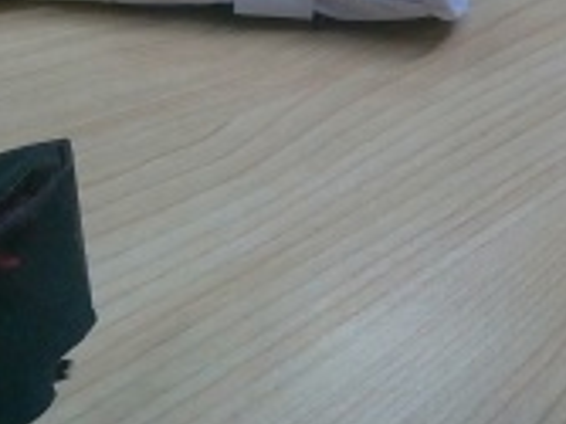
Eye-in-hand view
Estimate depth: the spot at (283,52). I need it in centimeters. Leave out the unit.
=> 24.5
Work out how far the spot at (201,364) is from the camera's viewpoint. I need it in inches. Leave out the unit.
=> 6.1
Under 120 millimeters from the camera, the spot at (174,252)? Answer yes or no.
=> no
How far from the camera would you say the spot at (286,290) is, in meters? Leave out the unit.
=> 0.169
